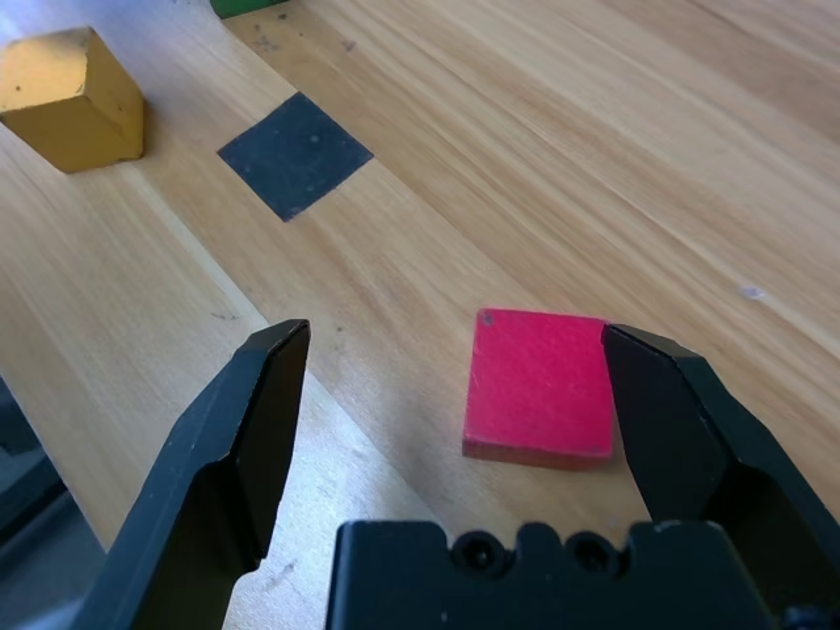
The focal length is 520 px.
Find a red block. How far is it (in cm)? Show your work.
Position in the image: (541, 400)
Edges: (536, 465), (551, 313)
Size in pixels = √((551 - 536)² + (465 - 313)²) = 153 px
True size ≈ 4.8 cm
Depth = focal length · true size / size in pixels = 520 · 4.8 / 153 = 16.3 cm
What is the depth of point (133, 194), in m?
0.231
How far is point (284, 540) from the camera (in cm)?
16.9
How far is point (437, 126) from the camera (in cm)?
23.1
